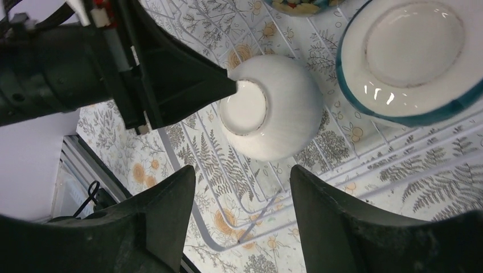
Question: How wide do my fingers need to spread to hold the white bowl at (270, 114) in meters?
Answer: 0.091 meters

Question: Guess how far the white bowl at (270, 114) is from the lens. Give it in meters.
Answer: 0.222 meters

